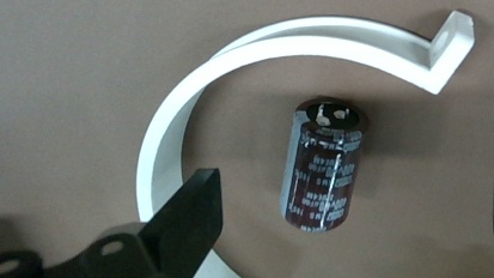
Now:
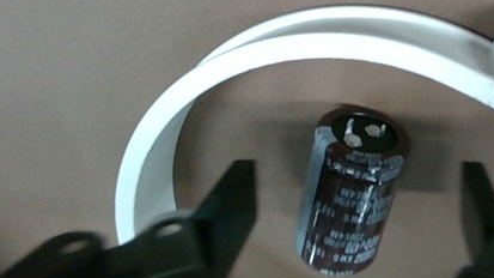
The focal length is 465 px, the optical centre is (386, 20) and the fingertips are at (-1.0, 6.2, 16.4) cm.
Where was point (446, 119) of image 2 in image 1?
[399, 103]
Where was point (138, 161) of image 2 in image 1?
[153, 147]
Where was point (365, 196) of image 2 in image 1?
[333, 163]
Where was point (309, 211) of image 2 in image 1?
[290, 178]
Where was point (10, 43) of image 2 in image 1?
[51, 55]
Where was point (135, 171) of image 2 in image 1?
[151, 157]
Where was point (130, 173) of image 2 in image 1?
[148, 158]
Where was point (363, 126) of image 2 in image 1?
[331, 111]
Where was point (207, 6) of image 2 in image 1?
[208, 20]
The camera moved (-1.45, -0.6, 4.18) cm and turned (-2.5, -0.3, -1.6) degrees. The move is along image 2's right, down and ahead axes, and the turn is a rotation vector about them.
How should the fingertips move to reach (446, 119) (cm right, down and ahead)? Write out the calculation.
Same point in image 1: (399, 103)
Lens distortion: small
Without the rotation = (399, 103) rotated by (2.5, 0.3, 1.6) degrees = (399, 83)
Disparity in x = 399 - 446 = -47 px
Pixels from centre = 399 - 386 = 13 px
Depth = (focal length · move right - pixels from centre · move ahead) / disparity = (465 · (-1.45) - 13 · 4.18) / (-47) = (-674.25 - 54.34) / (-47) = -728.59 / (-47) = 15.5 cm
Right of the camera = (x - centre x) · depth / focal length = (446 - 386) · 15.5 / 465 = 2.0 cm
Down from the camera = (y - centre y) · depth / focal length = (119 - 20) · 15.5 / 465 = 3.3 cm
Offset = (right, down, depth) - fingertips = (2.0, 3.3, 15.5) - (-1.0, 6.2, 16.4) = (3.0, -2.9, -0.9) cm
Is that point where the fingertips would close? no
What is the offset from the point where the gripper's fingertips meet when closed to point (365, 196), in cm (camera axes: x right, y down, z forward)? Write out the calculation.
Same point in image 1: (333, 163)
Lens distortion: small
Without the rotation = (333, 163) rotated by (2.5, 0.3, 1.6) degrees = (332, 140)
Disparity in y = 140 - 196 = -56 px
Pixels from centre = 140 - 20 = 120 px
Depth = (focal length · move down - pixels from centre · move ahead) / disparity = (465 · (-0.6) - 120 · 4.18) / (-56) = (-279 - 501.6) / (-56) = -780.6 / (-56) = 13.9 cm
Right of the camera = (x - centre x) · depth / focal length = (365 - 386) · 13.9 / 465 = -0.6 cm
Down from the camera = (y - centre y) · depth / focal length = (196 - 20) · 13.9 / 465 = 5.3 cm
Offset = (right, down, depth) - fingertips = (-0.6, 5.3, 13.9) - (-1.0, 6.2, 16.4) = (0.4, -0.9, -2.5) cm
Is that point where the fingertips would close? maybe
